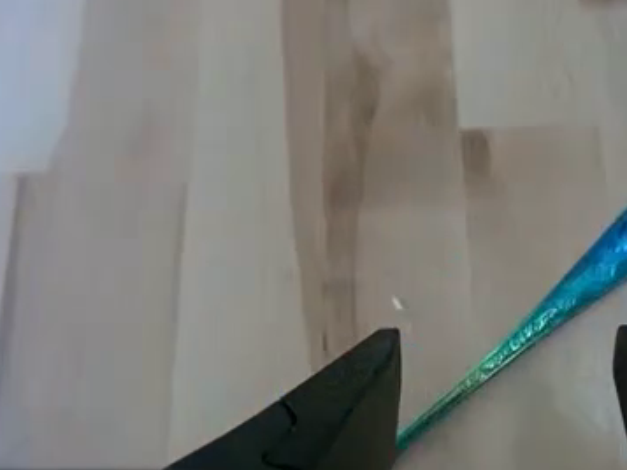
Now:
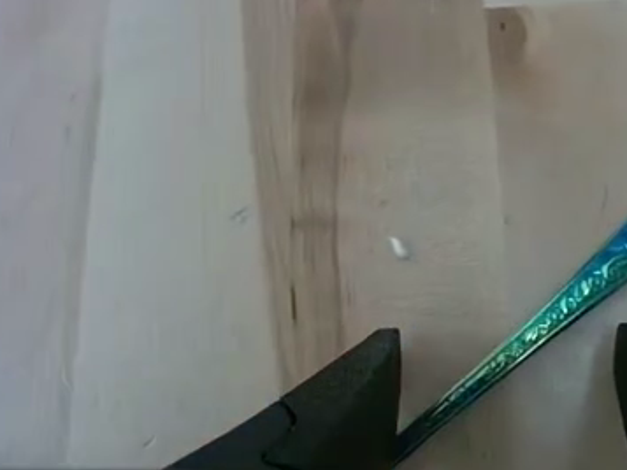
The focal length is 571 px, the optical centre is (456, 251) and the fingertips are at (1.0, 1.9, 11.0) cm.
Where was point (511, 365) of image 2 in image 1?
[474, 387]
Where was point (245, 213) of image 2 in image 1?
[291, 279]
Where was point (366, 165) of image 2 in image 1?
[375, 245]
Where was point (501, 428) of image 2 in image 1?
[477, 434]
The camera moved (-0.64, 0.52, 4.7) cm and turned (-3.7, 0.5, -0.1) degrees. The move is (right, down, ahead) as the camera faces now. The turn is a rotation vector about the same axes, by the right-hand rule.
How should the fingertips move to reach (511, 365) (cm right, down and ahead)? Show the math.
Match in image 1: (474, 387)
Lens distortion: small
Corrected for the turn = (474, 387) rotated by (3.7, -0.5, 0.1) degrees = (469, 349)
Shift in x = 469 - 511 = -42 px
Pixels from centre = 469 - 456 = 13 px
Depth = (focal length * move right - pixels from centre * move ahead) / shift = (571 * (-0.64) - 13 * 4.7) / (-42) = (-365.44 - 61.1) / (-42) = -426.54 / (-42) = 10.2 cm
Right of the camera = (x - centre x) * depth / focal length = (511 - 456) * 10.2 / 571 = 1.0 cm
Down from the camera = (y - centre y) * depth / focal length = (365 - 251) * 10.2 / 571 = 2.0 cm
Offset = (right, down, depth) - fingertips = (1.0, 2.0, 10.2) - (1.0, 1.9, 11.0) = (0.0, 0.1, -0.8) cm
If I closed now, would that point be between the fingertips? yes
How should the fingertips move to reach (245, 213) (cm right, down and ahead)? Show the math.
Match in image 1: (291, 279)
Lens distortion: small
Corrected for the turn = (291, 279) rotated by (3.7, -0.5, 0.1) degrees = (286, 242)
Shift in x = 286 - 245 = 41 px
Pixels from centre = 286 - 456 = -170 px
Depth = (focal length * move right - pixels from centre * move ahead) / shift = (571 * (-0.64) - (-170) * 4.7) / 41 = (-365.44 - (-799)) / 41 = 433.56 / 41 = 10.6 cm
Right of the camera = (x - centre x) * depth / focal length = (245 - 456) * 10.6 / 571 = -3.9 cm
Down from the camera = (y - centre y) * depth / focal length = (213 - 251) * 10.6 / 571 = -0.7 cm
Offset = (right, down, depth) - fingertips = (-3.9, -0.7, 10.6) - (1.0, 1.9, 11.0) = (-4.9, -2.6, -0.4) cm
If I closed now, would that point be between the fingertips? no
